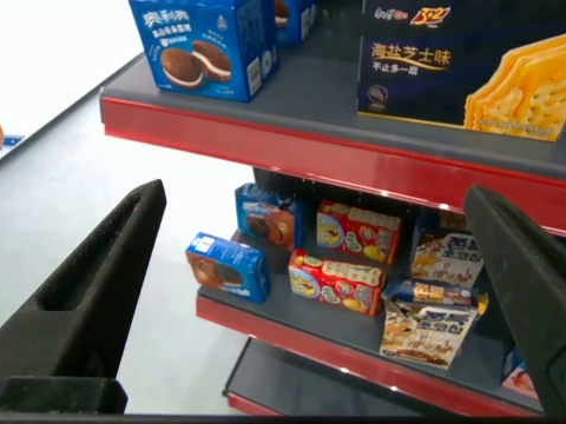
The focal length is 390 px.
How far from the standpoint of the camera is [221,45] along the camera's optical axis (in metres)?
0.331

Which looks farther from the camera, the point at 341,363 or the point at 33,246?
the point at 33,246

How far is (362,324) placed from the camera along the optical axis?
0.608 metres

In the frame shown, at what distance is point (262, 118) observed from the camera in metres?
0.339

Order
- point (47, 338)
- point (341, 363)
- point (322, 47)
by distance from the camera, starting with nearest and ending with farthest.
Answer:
point (47, 338) < point (322, 47) < point (341, 363)

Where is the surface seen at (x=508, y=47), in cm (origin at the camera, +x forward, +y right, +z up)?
(26.2, 15.4, 11.2)

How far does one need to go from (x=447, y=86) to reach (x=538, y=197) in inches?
4.11

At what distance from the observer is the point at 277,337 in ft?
2.089

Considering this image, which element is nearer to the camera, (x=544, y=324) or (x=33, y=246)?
(x=544, y=324)

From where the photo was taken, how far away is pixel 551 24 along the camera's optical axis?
0.801 ft

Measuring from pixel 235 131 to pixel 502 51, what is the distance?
21.2cm

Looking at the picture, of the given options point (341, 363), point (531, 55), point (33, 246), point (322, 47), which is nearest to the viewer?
point (531, 55)

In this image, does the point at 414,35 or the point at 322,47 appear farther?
the point at 322,47

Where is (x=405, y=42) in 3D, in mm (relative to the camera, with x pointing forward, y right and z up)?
(285, 90, 125)

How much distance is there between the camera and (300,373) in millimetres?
935

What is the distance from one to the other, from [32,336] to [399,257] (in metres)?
0.649

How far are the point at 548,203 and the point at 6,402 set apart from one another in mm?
315

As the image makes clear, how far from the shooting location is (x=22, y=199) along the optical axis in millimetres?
1498

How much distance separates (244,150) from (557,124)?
0.247 metres

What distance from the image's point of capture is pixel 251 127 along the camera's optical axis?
1.100 ft

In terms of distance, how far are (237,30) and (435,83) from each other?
16.3 centimetres

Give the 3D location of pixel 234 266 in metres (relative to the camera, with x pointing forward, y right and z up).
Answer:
(0.599, -0.075, -0.086)

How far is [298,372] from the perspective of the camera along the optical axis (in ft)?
3.077
